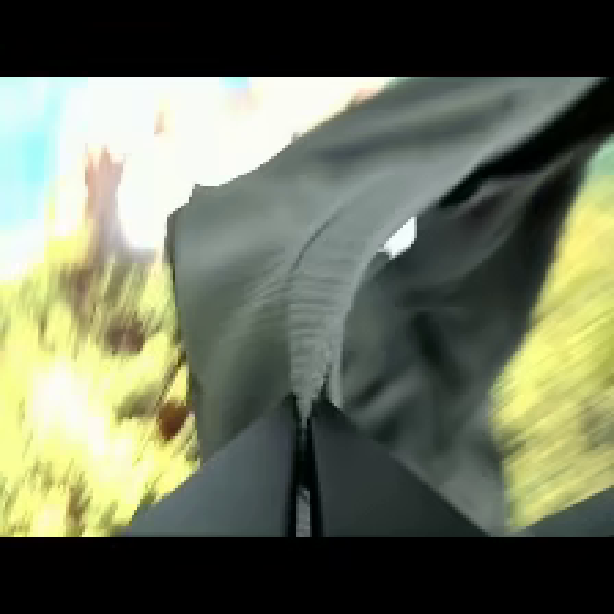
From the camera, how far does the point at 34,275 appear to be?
0.47 meters

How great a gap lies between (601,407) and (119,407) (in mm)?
362

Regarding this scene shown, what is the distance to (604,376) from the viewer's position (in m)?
0.51

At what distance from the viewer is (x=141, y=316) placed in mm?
474

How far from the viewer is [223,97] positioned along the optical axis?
0.51 m

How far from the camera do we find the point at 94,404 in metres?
0.46

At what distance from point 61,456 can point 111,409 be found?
1.75 inches

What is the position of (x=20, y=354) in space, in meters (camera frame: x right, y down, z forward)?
(-0.186, 0.026, 0.461)

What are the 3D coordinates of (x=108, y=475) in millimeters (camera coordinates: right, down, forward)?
(-121, 107, 447)

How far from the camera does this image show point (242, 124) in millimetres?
505

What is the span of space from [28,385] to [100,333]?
2.35 inches

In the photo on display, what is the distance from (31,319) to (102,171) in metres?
0.12

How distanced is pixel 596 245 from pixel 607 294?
0.137 ft

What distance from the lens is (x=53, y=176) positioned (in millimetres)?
481

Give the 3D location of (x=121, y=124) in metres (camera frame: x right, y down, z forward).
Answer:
(-0.123, -0.145, 0.492)

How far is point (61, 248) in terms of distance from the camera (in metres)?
0.47

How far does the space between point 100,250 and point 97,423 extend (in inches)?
4.89

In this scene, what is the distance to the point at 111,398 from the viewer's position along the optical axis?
0.46 metres
